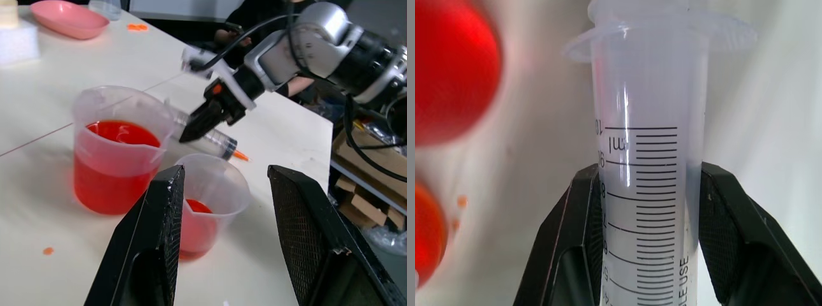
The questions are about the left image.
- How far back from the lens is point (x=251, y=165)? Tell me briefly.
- Maybe 16.6 inches.
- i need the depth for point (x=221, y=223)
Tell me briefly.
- Approximately 9.2 inches.
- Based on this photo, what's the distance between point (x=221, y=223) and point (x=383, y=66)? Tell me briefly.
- Estimated: 8.9 inches.
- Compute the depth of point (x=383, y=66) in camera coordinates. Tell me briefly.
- Somewhere near 9.9 inches.
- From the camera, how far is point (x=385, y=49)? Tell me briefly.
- Roughly 10.0 inches from the viewpoint.
